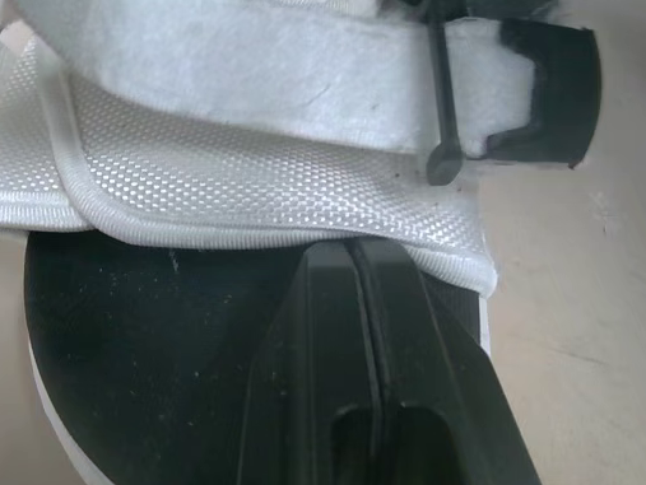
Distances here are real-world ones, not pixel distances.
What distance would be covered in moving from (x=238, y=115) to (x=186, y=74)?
0.010m

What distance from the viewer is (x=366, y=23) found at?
79mm

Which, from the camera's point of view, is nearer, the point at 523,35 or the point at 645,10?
the point at 523,35

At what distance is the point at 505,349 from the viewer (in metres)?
0.103

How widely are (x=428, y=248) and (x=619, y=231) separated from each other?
0.063 metres

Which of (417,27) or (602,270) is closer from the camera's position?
(417,27)

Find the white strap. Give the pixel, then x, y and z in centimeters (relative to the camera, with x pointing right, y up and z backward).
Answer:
[278,79], at (-0.7, 2.6, -7.9)

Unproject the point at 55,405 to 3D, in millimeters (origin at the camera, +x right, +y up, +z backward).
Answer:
(-47, -28, -85)

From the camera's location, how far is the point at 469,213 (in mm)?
95

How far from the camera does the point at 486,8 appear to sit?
0.073m

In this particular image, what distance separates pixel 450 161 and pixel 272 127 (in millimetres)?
30

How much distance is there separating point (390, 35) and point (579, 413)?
77mm

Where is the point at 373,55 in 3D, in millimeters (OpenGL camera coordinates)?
(8, 30, -80)

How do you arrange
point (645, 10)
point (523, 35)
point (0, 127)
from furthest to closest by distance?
point (645, 10)
point (0, 127)
point (523, 35)

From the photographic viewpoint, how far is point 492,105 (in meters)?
0.079

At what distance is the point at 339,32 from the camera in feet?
0.260

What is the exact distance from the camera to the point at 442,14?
79mm

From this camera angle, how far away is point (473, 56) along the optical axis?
77 millimetres
